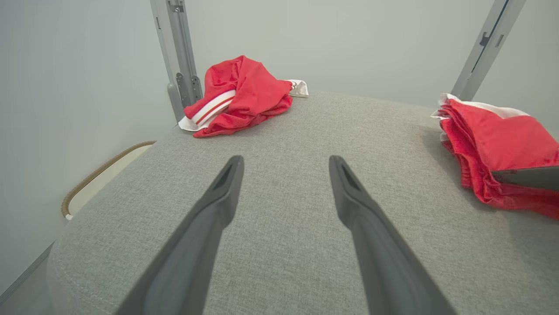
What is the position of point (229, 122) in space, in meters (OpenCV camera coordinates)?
(-0.073, -0.041, 0.314)

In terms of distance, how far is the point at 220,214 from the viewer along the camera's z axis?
0.257 ft

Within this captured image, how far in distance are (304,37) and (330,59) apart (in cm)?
11.7

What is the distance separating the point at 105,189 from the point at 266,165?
20.8 centimetres

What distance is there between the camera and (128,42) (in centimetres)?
59.0

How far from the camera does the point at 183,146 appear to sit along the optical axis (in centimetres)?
31.4

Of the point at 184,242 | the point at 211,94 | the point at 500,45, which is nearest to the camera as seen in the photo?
the point at 184,242

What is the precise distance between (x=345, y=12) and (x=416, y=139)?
20.50 inches

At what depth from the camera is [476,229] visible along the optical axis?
207 mm

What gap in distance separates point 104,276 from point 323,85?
2.545 feet

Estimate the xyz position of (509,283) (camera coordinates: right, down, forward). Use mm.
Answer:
(201, 115, 171)

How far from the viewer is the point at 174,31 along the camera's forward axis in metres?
0.787

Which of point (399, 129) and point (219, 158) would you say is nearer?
point (219, 158)

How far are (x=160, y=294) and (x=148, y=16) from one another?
2.731ft

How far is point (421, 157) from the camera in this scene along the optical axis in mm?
288

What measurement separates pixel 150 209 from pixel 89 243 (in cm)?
6.2

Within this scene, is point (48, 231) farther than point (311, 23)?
No

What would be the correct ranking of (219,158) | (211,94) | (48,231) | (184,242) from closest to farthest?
(184,242)
(219,158)
(211,94)
(48,231)

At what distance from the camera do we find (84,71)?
48.2 centimetres

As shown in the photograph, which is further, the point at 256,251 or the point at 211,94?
the point at 211,94

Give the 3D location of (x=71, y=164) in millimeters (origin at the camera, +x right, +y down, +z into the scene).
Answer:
(-489, 32, 484)

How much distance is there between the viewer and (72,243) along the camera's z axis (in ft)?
0.679

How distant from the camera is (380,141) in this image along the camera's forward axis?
316 millimetres
